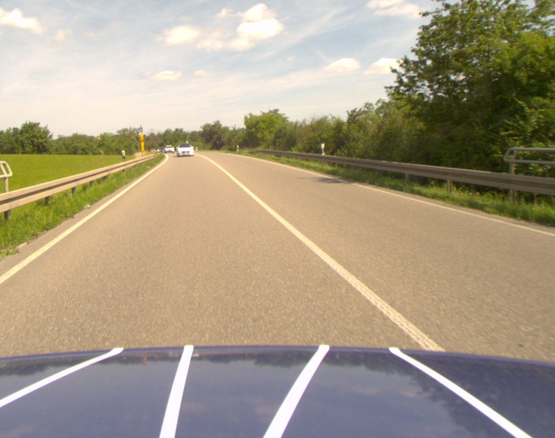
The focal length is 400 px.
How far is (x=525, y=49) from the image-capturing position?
40.3ft

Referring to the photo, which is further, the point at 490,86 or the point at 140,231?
the point at 490,86

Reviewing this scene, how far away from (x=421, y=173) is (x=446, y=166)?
2134 millimetres

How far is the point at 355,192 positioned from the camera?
520 inches

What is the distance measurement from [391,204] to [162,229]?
620 cm

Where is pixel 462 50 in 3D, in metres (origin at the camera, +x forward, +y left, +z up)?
(13.66, -5.73, 5.45)

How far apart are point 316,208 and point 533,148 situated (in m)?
5.99

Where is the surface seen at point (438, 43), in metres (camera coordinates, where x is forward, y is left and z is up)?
(13.29, -4.93, 5.57)

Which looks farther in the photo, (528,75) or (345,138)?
(345,138)

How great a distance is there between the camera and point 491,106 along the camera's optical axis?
12662 mm

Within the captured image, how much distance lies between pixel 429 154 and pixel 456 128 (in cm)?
117

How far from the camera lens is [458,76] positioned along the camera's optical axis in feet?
43.9

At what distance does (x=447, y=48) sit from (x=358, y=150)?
360 inches

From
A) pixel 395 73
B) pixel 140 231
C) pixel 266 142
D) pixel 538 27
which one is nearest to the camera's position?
pixel 140 231

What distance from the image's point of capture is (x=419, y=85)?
1377 cm

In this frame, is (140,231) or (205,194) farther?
(205,194)

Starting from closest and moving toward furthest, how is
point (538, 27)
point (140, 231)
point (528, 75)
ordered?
point (140, 231) < point (528, 75) < point (538, 27)

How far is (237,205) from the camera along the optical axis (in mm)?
10404

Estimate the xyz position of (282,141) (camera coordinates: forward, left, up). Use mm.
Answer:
(40942, -303, 7869)

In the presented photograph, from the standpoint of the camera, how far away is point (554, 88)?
11599mm

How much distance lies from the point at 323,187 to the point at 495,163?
4.79 metres

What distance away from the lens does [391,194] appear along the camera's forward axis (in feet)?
42.5

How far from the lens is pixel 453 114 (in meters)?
14.6
